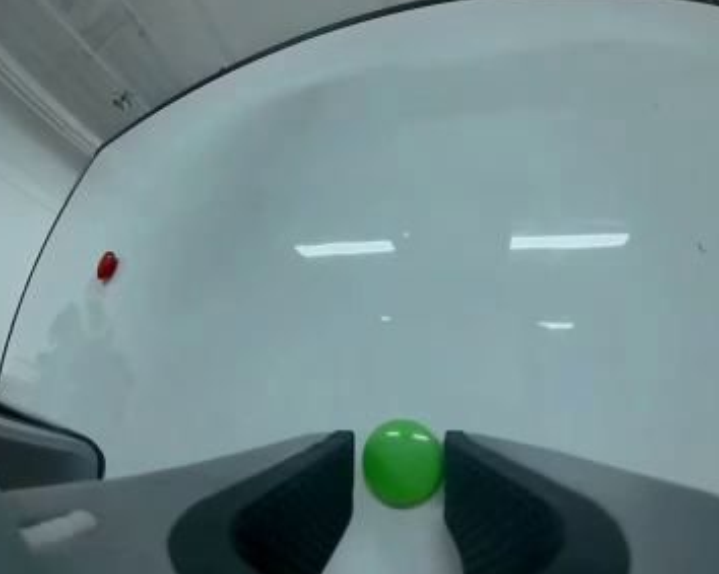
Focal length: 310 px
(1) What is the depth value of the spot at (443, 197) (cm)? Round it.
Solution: About 14 cm.
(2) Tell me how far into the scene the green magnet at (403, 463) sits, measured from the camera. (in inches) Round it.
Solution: That's 4 in.
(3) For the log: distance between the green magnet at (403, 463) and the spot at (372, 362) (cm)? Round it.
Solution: approx 4 cm
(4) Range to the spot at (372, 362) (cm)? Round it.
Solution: I'd estimate 13 cm.
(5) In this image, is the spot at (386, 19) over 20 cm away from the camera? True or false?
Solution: True
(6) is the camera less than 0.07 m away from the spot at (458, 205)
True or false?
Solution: False
